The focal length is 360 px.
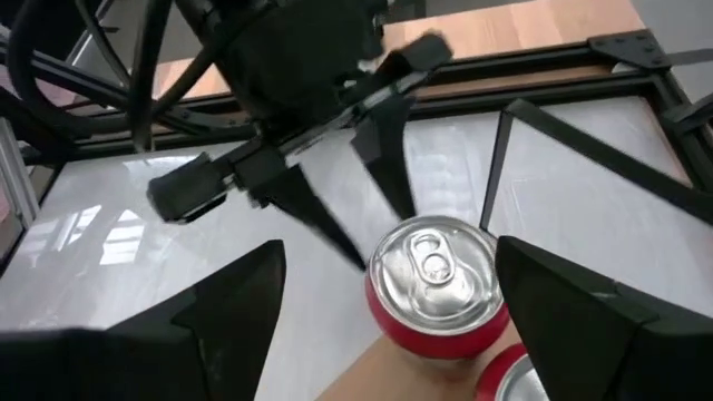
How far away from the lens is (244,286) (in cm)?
7.4

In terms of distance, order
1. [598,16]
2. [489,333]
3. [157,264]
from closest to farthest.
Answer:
[489,333], [157,264], [598,16]

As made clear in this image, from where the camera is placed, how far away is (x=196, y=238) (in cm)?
39.2

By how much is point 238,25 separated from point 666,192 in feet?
0.576

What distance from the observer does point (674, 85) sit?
1.134 feet

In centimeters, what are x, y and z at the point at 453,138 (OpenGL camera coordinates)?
(10.5, 6.7, -38.8)

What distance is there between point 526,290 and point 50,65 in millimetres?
500

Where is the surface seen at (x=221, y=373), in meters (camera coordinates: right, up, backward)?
(-0.024, -0.031, -0.064)

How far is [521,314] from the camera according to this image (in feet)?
0.315

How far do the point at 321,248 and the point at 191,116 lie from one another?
24.8cm

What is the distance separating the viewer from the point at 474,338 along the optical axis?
0.137 metres

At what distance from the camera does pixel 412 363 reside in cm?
24.0

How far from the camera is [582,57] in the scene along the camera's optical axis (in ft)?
1.297

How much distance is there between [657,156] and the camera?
0.326 metres

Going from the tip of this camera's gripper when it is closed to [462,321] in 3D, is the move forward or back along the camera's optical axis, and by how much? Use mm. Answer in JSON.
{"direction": "forward", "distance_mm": 28}

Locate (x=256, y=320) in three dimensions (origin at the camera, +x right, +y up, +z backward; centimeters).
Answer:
(-2.2, -2.6, -7.9)

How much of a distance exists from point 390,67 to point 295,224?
0.211 m

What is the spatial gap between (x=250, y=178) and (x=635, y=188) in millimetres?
328

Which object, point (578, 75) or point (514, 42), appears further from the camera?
point (514, 42)

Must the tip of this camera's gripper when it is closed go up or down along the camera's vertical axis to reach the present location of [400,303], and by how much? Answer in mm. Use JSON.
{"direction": "down", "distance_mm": 23}

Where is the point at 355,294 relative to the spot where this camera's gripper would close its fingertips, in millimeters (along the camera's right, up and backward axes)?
(-11, -65, -212)

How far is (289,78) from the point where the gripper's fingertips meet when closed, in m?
0.086

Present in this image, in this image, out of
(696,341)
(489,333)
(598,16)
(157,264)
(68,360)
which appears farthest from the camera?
(598,16)

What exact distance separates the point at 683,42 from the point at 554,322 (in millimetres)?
1994

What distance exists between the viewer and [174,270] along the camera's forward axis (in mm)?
376

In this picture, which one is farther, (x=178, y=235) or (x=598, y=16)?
(x=598, y=16)
